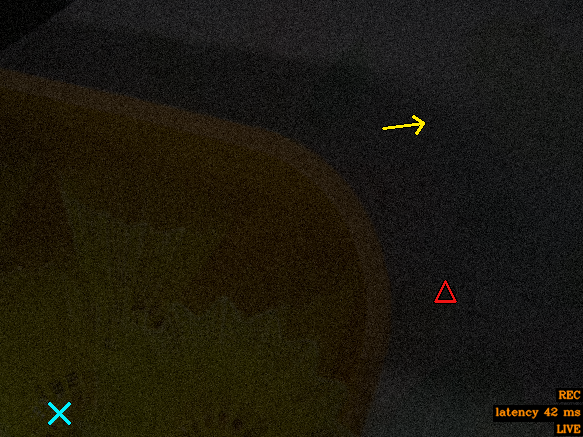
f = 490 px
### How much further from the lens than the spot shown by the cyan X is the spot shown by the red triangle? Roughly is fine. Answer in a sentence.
The extra depth of the spot shown by the red triangle over the spot shown by the cyan X is 58 millimeters.

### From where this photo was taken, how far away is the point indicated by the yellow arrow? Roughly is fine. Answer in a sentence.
Along the camera's viewing axis, the point indicated by the yellow arrow is 204 millimeters out.

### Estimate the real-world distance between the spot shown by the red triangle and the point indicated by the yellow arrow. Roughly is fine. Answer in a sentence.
The segment joining the spot shown by the red triangle and the point indicated by the yellow arrow has a length of 58 millimeters.

